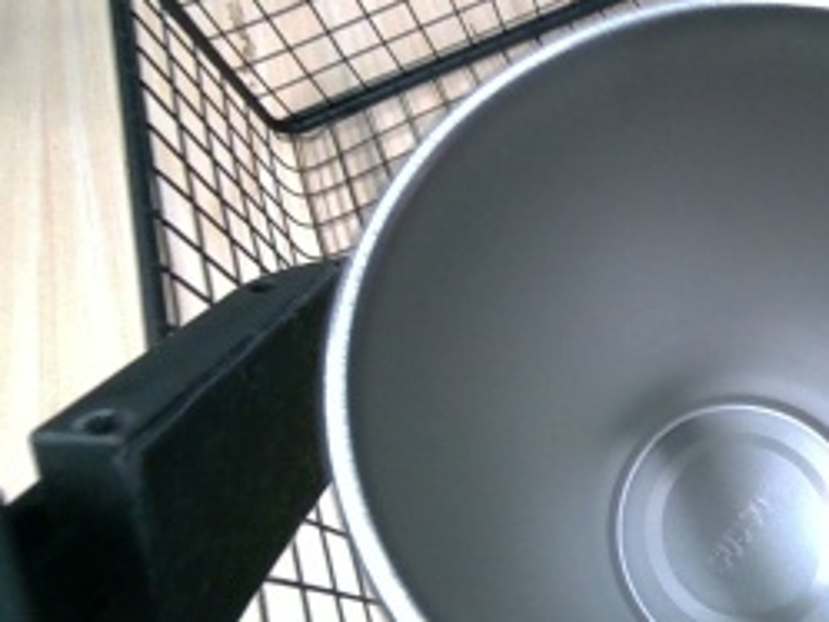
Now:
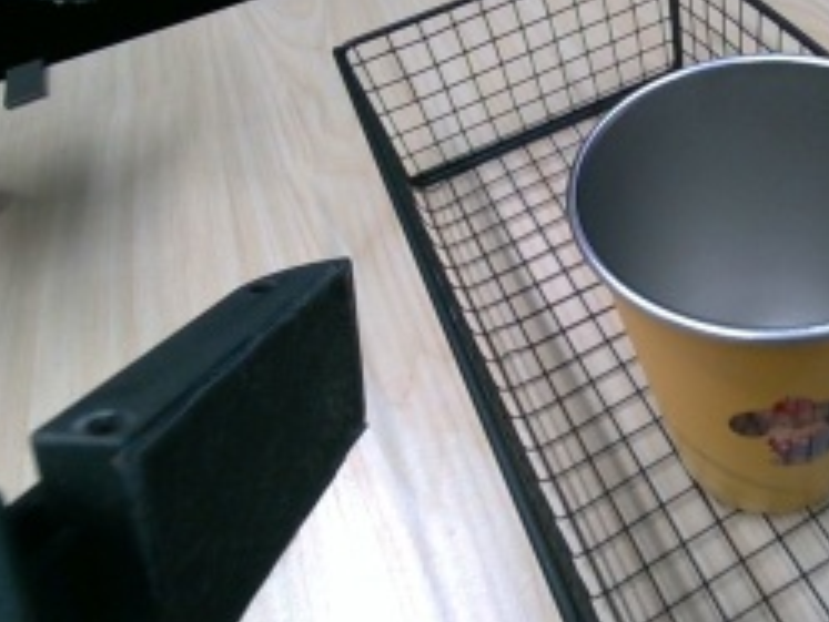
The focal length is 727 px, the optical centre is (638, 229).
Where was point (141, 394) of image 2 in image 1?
on the gripper
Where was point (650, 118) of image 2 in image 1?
[531, 121]
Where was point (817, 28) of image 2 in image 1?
out of view
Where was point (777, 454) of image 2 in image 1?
out of view
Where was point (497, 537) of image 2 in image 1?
out of view
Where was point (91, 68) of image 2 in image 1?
out of view
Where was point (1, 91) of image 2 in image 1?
out of view
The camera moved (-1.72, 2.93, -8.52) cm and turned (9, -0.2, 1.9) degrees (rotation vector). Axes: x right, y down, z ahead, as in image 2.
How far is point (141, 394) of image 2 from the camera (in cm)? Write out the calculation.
In image 1: it moves with the camera, so can't triangulate
Estimated depth ≈ 5.4 cm
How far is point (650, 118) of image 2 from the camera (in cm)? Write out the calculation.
In image 1: (531, 121)
Lens distortion: small
Without the rotation = (531, 121) rotated by (-9, 0.2, -1.9) degrees = (533, 239)
Disparity in y = 239 - 118 = 121 px
Pixels from centre = 239 - 229 = 10 px
Depth = (focal length * move down - pixels from centre * move ahead) / disparity = (727 * 2.93 - 10 * (-8.52)) / 121 = (2130.11 - (-85.2)) / 121 = 2215.31 / 121 = 18.3 cm
